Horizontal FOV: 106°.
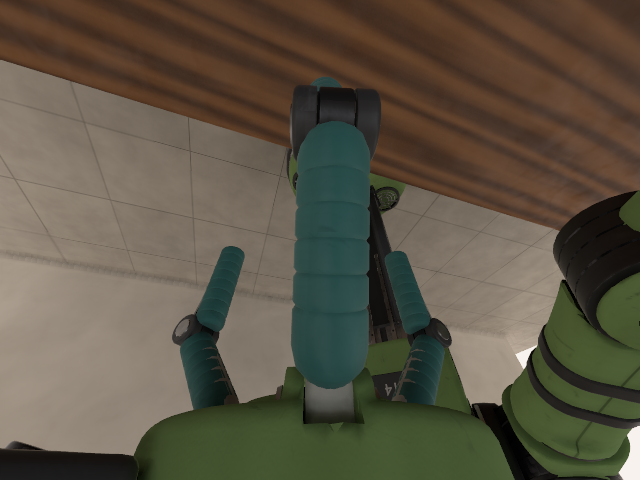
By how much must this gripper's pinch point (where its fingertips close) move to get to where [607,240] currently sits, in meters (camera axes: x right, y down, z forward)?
(0.187, 0.012, 0.026)

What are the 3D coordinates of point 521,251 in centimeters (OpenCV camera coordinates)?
(145.7, 8.3, 174.6)

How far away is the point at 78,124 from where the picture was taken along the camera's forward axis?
1.105 m

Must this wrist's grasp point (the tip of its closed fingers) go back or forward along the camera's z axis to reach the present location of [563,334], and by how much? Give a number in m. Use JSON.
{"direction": "forward", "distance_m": 0.070}

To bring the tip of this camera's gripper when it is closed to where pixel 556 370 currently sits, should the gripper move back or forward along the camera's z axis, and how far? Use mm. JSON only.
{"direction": "forward", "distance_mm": 84}

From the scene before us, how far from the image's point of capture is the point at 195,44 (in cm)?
33.3

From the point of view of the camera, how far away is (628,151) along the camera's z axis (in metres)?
0.448

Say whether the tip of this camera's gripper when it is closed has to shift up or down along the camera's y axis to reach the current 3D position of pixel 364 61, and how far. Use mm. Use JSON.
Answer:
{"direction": "up", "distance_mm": 245}

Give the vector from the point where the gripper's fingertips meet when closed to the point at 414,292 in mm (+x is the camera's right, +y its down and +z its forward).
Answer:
(51, 40, -4)

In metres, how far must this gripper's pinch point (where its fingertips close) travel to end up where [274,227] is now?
1.460

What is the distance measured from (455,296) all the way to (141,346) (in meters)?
2.459

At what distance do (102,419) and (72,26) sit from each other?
180.3 centimetres

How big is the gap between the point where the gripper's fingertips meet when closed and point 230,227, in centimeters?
153.8

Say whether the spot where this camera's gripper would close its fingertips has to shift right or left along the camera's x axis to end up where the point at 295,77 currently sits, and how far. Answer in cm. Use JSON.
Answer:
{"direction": "left", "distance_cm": 3.5}

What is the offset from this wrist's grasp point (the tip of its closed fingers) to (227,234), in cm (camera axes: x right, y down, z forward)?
(-61.1, -2.4, 146.8)

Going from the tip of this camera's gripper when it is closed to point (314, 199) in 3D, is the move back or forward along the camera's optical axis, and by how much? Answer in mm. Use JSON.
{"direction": "back", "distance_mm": 90}

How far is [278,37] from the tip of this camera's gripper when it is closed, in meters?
0.334

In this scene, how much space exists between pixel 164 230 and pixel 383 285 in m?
1.480

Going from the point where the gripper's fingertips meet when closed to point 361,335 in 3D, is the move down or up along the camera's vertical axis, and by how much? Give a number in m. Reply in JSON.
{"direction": "down", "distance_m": 0.028}

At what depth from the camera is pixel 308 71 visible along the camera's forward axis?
356mm
